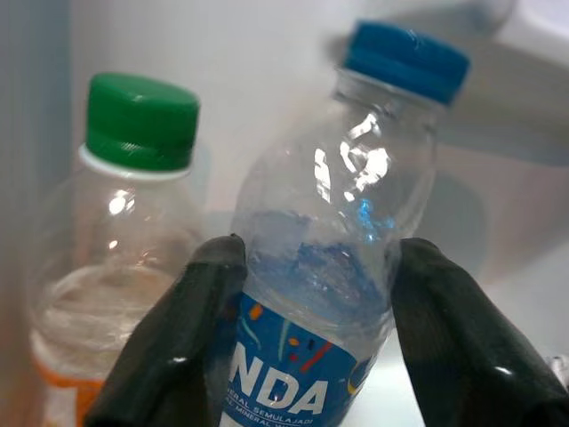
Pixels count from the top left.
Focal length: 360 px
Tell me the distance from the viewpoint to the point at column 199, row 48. roughly 12.3 centimeters
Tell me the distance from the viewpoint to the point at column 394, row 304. roughly 9.1 centimeters
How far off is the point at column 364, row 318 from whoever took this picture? roughly 9.1 centimeters
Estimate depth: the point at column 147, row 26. roughly 11.5 centimeters
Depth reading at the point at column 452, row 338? roughly 6.2 centimeters
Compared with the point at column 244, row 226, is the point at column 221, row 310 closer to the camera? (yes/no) yes
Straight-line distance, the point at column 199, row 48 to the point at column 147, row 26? roughly 1.7 centimeters
